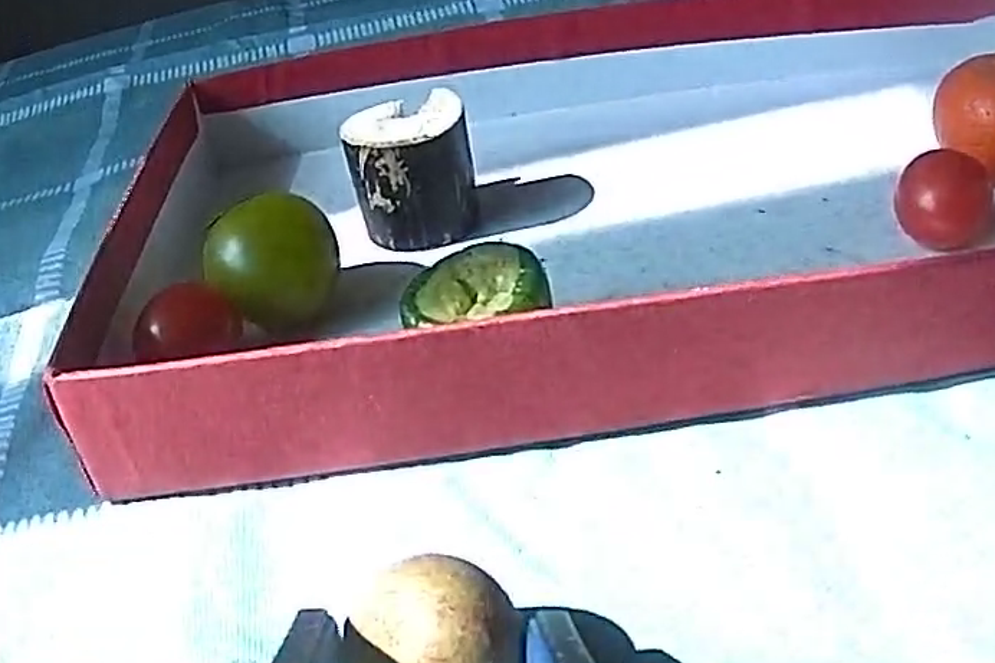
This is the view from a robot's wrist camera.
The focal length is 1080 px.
The tan round fruit at pixel (432, 646) — depth?
1) 5.8 inches
2) 12.0 inches
Answer: 1
Report the depth value at the cut green fruit at pixel (495, 276).
1) 4.9 inches
2) 1.5 inches
3) 8.8 inches
4) 2.7 inches
Answer: 3
is the green tomato at pixel (271, 250) thinner than 3 inches across
1) No
2) Yes
Answer: 2
